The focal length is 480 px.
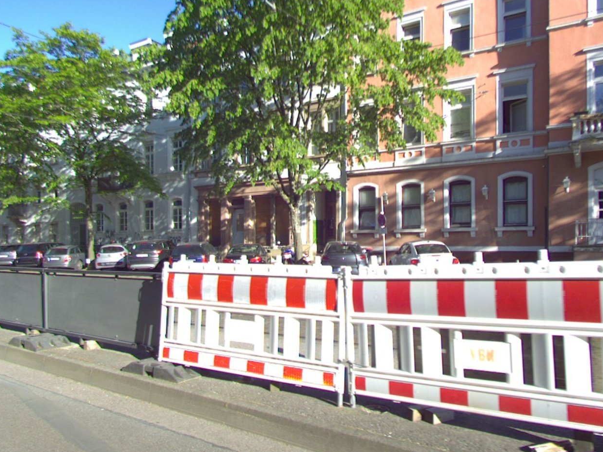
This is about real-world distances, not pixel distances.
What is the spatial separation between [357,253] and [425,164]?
659 centimetres

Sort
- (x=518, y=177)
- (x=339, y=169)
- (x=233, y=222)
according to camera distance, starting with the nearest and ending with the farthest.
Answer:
1. (x=518, y=177)
2. (x=339, y=169)
3. (x=233, y=222)

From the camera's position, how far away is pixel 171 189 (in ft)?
102

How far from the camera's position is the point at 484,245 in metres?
20.3

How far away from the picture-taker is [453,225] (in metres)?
21.2

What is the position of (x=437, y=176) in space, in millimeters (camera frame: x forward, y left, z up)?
(21532, -6111, 2155)

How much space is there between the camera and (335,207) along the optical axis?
1031 inches

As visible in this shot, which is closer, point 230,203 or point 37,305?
point 37,305

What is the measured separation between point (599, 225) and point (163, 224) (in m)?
24.3

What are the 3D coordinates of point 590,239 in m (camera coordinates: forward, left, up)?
(17.50, -10.66, -0.47)

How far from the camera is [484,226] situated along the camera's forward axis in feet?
66.7

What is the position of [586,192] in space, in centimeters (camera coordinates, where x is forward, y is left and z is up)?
(1759, -1055, 121)

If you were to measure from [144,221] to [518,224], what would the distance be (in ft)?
76.7

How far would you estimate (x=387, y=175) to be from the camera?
2287 centimetres

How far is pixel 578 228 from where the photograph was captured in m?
17.7

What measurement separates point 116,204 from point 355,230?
18.8m

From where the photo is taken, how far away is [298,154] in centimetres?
1896

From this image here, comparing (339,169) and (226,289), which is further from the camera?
(339,169)

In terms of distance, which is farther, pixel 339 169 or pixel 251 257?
pixel 339 169

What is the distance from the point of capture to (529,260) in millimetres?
19271

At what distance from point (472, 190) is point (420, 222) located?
2738 mm

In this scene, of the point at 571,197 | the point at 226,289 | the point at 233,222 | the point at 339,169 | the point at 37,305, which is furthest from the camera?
the point at 233,222

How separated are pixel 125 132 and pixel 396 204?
16512 mm
